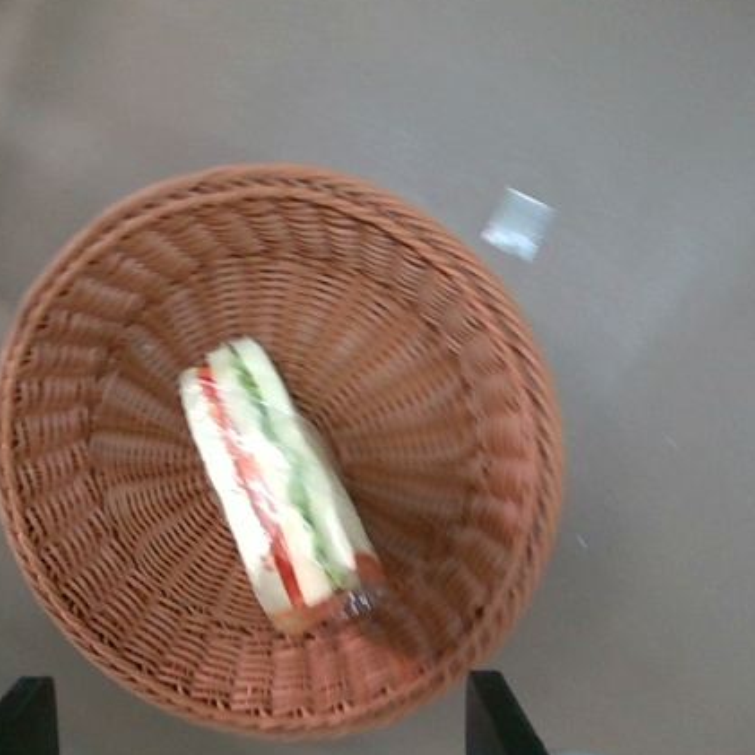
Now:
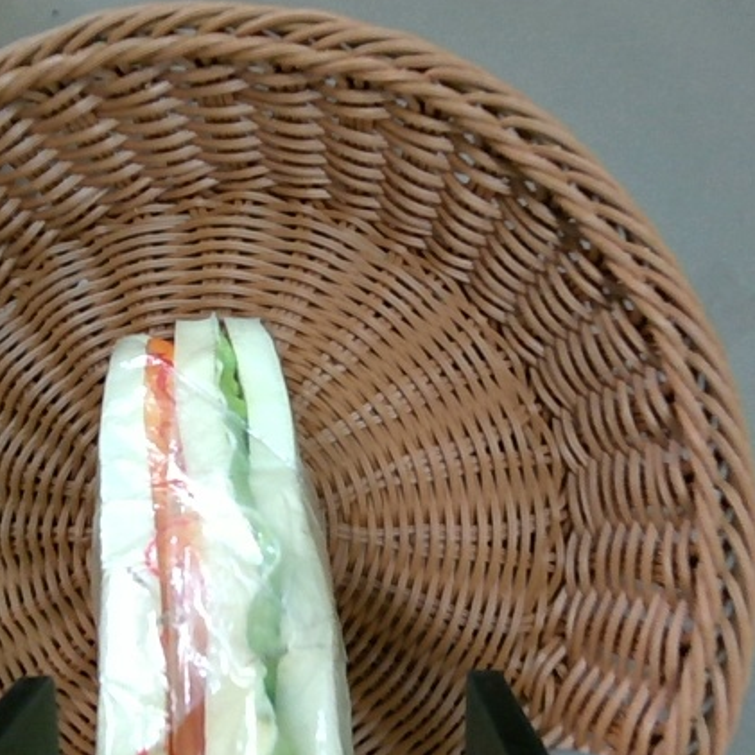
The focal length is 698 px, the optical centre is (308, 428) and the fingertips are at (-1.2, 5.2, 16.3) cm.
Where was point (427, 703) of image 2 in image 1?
[416, 509]
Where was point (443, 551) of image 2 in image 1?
[399, 425]
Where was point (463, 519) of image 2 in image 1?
[403, 404]
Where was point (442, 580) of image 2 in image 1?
[403, 441]
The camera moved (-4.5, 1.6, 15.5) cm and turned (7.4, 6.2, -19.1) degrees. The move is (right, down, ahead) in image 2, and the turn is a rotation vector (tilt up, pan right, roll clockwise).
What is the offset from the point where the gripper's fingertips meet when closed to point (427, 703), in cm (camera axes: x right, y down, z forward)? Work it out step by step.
In image 1: (416, 509)
Lens distortion: small
With the camera's turn undone = (416, 509) rotated by (-7.4, -6.2, 19.1) degrees = (295, 619)
Disparity in x = 295 - 427 = -132 px
Pixels from centre = 295 - 308 = -13 px
Depth = (focal length * move right - pixels from centre * move ahead) / disparity = (698 * (-4.5) - (-13) * 15.5) / (-132) = (-3141 - (-201.5)) / (-132) = -2939.5 / (-132) = 22.3 cm
Right of the camera = (x - centre x) * depth / focal length = (427 - 308) * 22.3 / 698 = 3.8 cm
Down from the camera = (y - centre y) * depth / focal length = (703 - 428) * 22.3 / 698 = 8.8 cm
Offset = (right, down, depth) - fingertips = (3.8, 8.8, 22.3) - (-1.2, 5.2, 16.3) = (5.0, 3.6, 6.0) cm
Would closing now pinch that exact spot? no
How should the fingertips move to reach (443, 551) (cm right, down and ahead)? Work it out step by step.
In image 1: (399, 425)
Lens distortion: small
With the camera's turn undone = (399, 425) rotated by (-7.4, -6.2, 19.1) degrees = (306, 531)
Disparity in x = 306 - 443 = -137 px
Pixels from centre = 306 - 308 = -2 px
Depth = (focal length * move right - pixels from centre * move ahead) / disparity = (698 * (-4.5) - (-2) * 15.5) / (-137) = (-3141 - (-31)) / (-137) = -3110 / (-137) = 22.7 cm
Right of the camera = (x - centre x) * depth / focal length = (443 - 308) * 22.7 / 698 = 4.4 cm
Down from the camera = (y - centre y) * depth / focal length = (551 - 428) * 22.7 / 698 = 4.0 cm
Offset = (right, down, depth) - fingertips = (4.4, 4.0, 22.7) - (-1.2, 5.2, 16.3) = (5.6, -1.2, 6.4) cm
Would closing now pinch that exact spot? no
